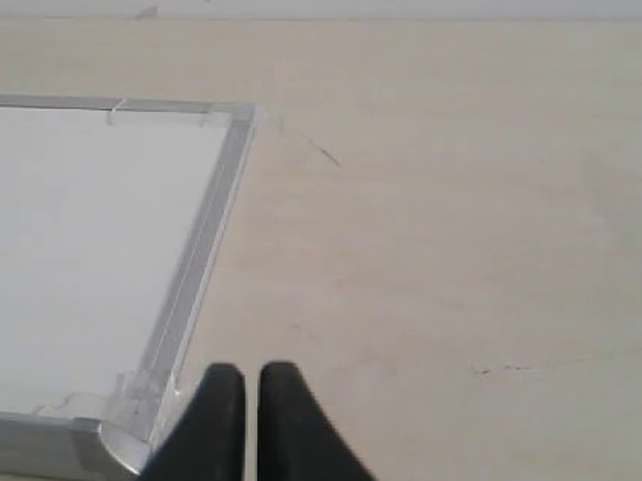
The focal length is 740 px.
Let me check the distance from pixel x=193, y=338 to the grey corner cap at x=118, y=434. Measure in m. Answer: 0.075 m
